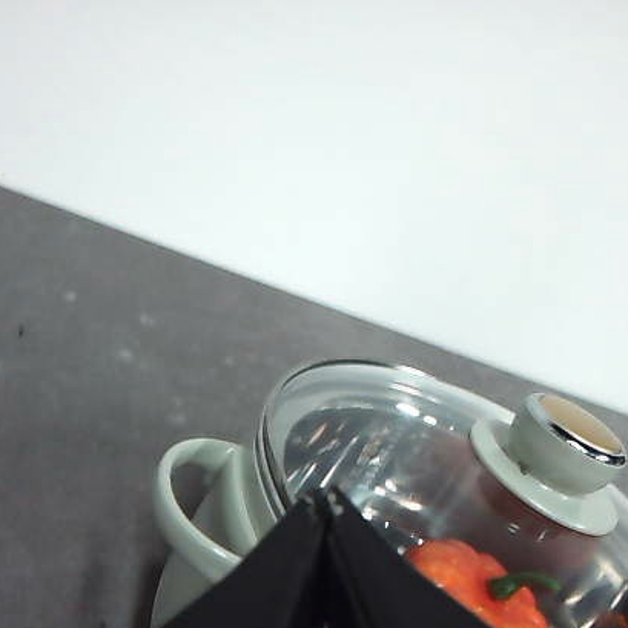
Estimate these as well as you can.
The lid sits 11 inches from the gripper's fingertips.
